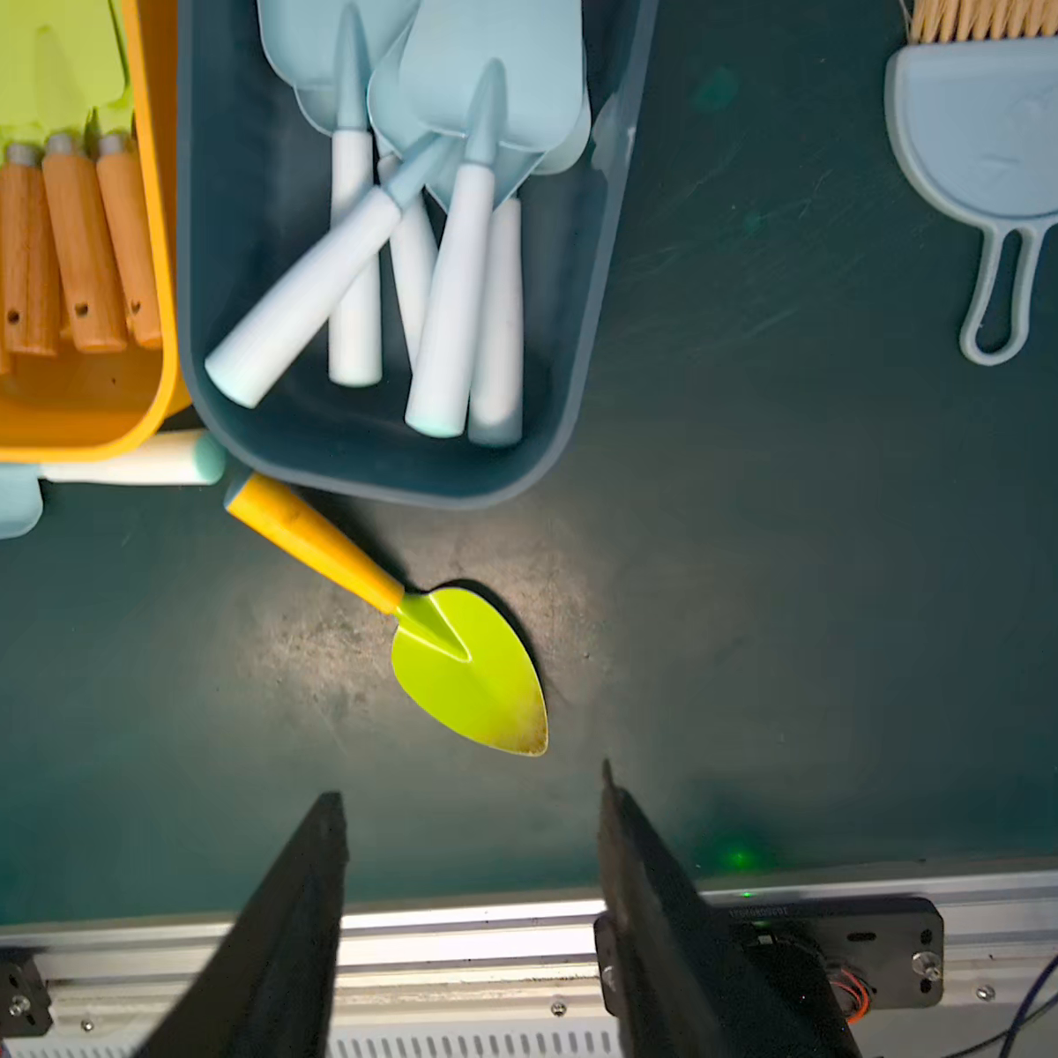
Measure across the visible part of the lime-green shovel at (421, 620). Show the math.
True span ~ 18.6 cm
Edges: (304, 501), (546, 746)
Span in pixels = sqrt((546 - 304)**2 + (746 - 501)**2) = 344 px
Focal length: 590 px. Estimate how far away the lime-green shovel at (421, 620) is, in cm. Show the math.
Distance from the camera = focal length * true span / span in pixels = 590 * 18.6 / 344 = 31.9 cm
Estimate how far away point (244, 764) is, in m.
0.373
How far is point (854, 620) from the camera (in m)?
0.313
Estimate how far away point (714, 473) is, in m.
0.300
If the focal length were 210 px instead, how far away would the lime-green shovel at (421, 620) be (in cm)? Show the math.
Distance from the camera = focal length * true span / span in pixels = 210 * 18.6 / 344 = 11.4 cm
